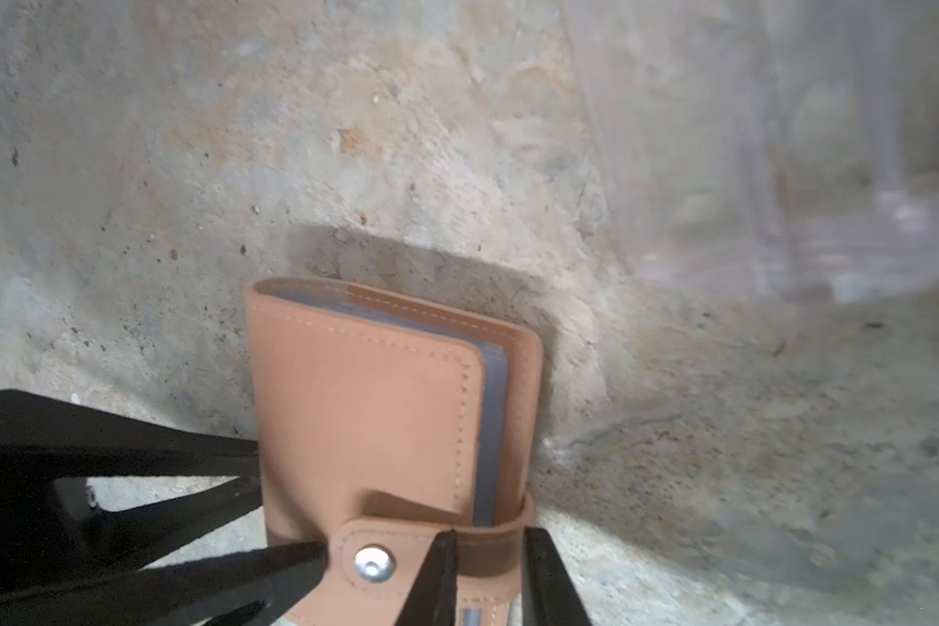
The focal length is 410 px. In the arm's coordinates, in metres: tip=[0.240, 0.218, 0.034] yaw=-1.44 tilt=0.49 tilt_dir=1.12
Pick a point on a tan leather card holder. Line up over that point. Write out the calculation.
Tan leather card holder: at (368, 392)
Where the gripper would land: (498, 532)
Offset right in the image ~ -0.036 m
Offset up in the image ~ 0.029 m
Image right, in the arm's axes = (cos(yaw), sin(yaw)) = (cos(-1.44), sin(-1.44)) = (0.130, -0.991)
Image up, in the arm's axes = (-sin(yaw), cos(yaw)) = (0.991, 0.130)
Move = offset right * image right + offset up * image up = -0.036 * (0.130, -0.991) + 0.029 * (0.991, 0.130) = (0.024, 0.039) m
Goal = tip + move = (0.240, 0.218) + (0.024, 0.039) = (0.264, 0.257) m
Length of the move = sqrt(0.024**2 + 0.039**2) = 0.046 m
Lined up to begin with (within 0.02 m)? 0.046 >= 0.02, so no
